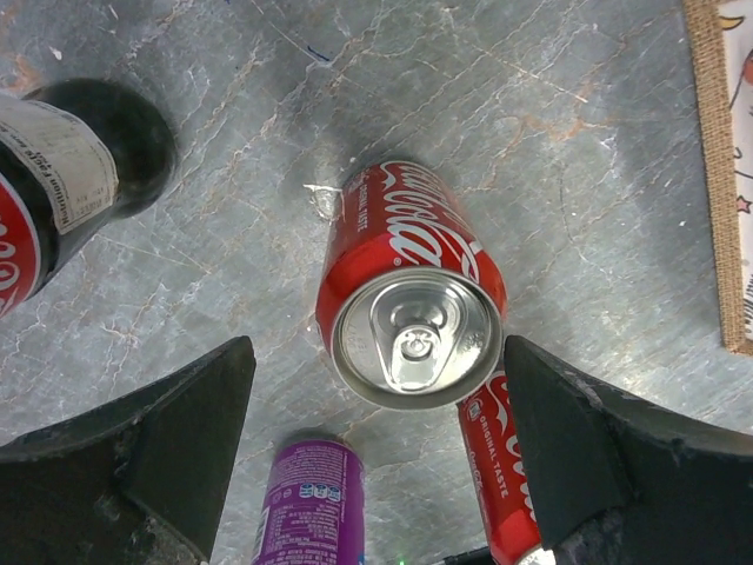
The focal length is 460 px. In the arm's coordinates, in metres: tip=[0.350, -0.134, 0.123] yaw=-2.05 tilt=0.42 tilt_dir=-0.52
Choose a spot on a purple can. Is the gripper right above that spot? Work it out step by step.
Purple can: at (312, 512)
Going straight down, the gripper lands at: (376, 340)
Gap right in the picture ≈ -0.038 m
Gap up in the picture ≈ -0.150 m
Picture right, in the arm's axes = (cos(yaw), sin(yaw)) = (cos(-2.05), sin(-2.05)) = (-0.461, -0.887)
Picture up, in the arm's axes = (-sin(yaw), cos(yaw)) = (0.887, -0.461)
Move = gap right × picture right + gap up × picture up = -0.038 × (-0.461, -0.887) + (-0.150) × (0.887, -0.461) = (-0.116, 0.103) m
Goal = tip + move = (0.350, -0.134) + (-0.116, 0.103) = (0.234, -0.031) m
Distance to move = √((-0.116)² + 0.103²) = 0.155 m
Lined up (within 0.02 m)? 0.155 ≥ 0.02, so no
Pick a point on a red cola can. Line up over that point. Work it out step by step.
Red cola can: at (412, 303)
Going straight down, the gripper lands at: (376, 340)
Gap right in the picture ≈ 0.010 m
Gap up in the picture ≈ 0.017 m
Picture right, in the arm's axes = (cos(yaw), sin(yaw)) = (cos(-2.05), sin(-2.05)) = (-0.461, -0.887)
Picture up, in the arm's axes = (-sin(yaw), cos(yaw)) = (0.887, -0.461)
Move = gap right × picture right + gap up × picture up = 0.010 × (-0.461, -0.887) + 0.017 × (0.887, -0.461) = (0.010, -0.017) m
Goal = tip + move = (0.350, -0.134) + (0.010, -0.017) = (0.360, -0.151) m
Distance to move = √(0.010² + (-0.017)²) = 0.01972 m
Already lined up (within 0.02 m)? 0.01972 < 0.02, so yes
